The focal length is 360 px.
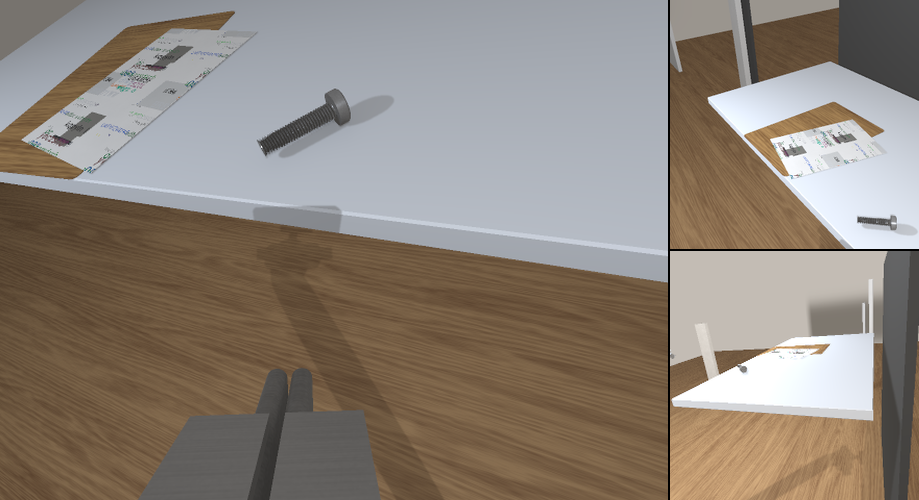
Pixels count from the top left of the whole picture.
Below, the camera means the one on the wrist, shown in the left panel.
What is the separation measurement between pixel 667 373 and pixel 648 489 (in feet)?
0.894

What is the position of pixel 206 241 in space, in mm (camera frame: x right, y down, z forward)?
(-545, -33, 1547)

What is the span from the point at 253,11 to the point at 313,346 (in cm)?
89.2

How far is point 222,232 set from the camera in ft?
5.110

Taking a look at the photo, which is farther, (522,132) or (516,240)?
(522,132)

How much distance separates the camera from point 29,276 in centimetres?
172.7

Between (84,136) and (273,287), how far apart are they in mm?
906

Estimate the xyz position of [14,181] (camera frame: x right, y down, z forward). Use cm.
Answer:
(-43.2, -9.2, 48.9)

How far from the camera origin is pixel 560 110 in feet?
0.896

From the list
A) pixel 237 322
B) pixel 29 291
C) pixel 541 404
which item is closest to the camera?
pixel 541 404

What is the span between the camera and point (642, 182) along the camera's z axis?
22.1cm

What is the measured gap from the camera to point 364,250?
1307 mm

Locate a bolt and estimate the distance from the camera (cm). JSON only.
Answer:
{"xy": [309, 122], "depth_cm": 31.8}

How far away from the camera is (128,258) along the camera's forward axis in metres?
1.619

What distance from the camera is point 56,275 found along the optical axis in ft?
5.507

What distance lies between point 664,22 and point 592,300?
89.6cm

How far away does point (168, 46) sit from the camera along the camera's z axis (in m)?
0.568

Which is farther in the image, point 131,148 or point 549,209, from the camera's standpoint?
point 131,148
